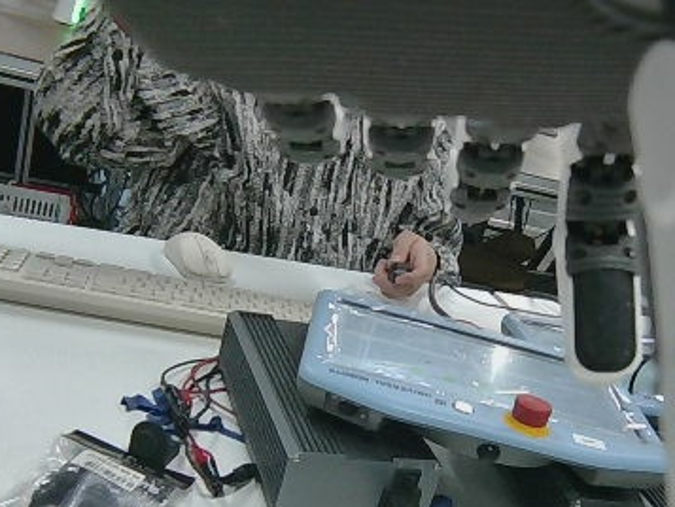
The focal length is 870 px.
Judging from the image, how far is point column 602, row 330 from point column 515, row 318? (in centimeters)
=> roughly 93.6 centimetres
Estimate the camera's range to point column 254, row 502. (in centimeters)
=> roughly 63.5 centimetres
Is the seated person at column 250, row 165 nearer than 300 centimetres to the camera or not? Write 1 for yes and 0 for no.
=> 1
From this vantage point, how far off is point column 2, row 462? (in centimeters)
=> roughly 61.4 centimetres
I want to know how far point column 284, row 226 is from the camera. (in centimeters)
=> roughly 131.0 centimetres
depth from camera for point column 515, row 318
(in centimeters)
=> roughly 110.8 centimetres
